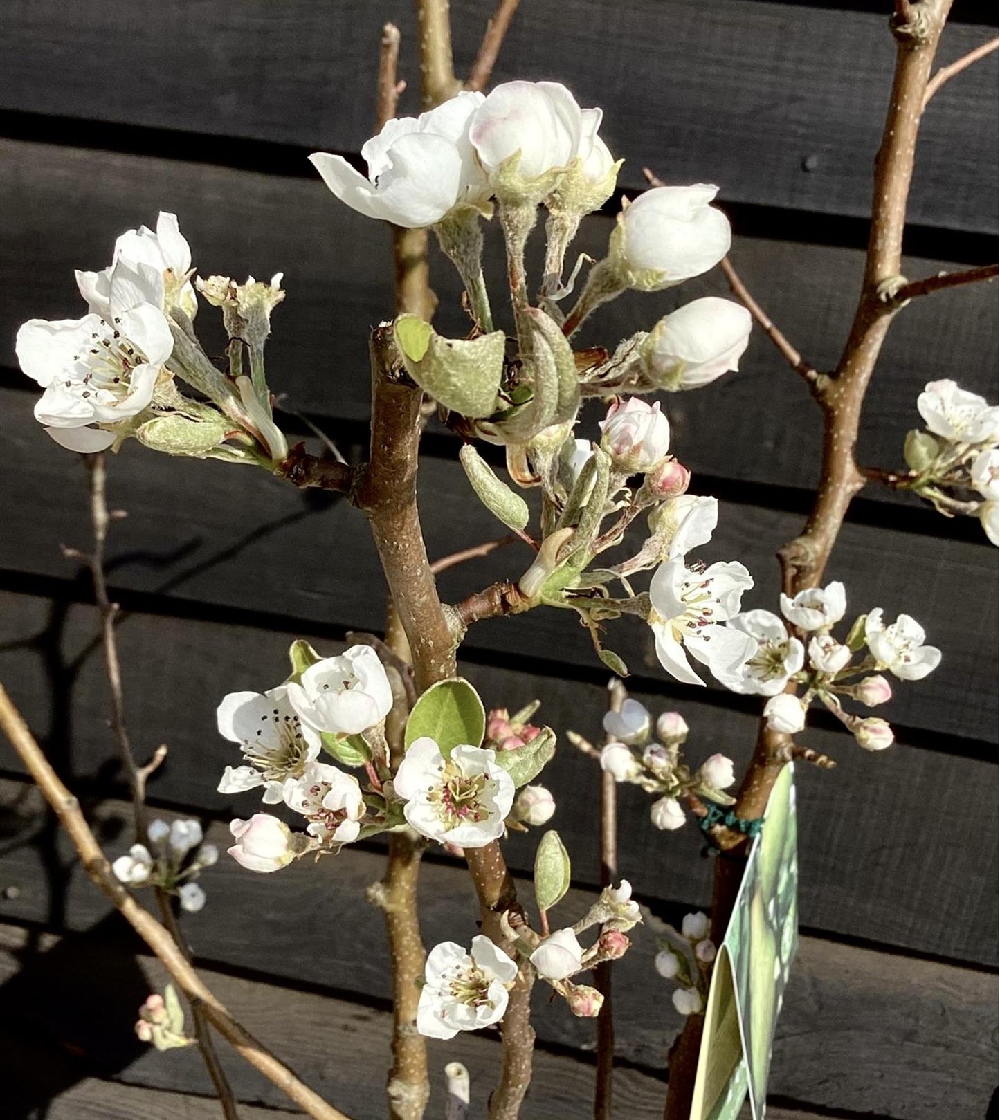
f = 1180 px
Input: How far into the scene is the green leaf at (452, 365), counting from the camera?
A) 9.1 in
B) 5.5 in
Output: A
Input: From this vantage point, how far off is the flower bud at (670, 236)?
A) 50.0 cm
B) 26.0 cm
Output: B
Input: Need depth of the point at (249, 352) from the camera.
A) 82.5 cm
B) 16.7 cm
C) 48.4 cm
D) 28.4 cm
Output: D
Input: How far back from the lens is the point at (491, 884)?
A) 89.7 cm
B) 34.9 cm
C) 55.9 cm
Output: B
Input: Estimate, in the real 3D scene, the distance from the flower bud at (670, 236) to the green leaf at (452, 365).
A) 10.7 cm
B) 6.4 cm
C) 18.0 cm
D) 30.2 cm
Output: B
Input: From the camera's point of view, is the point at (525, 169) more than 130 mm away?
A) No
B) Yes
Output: B
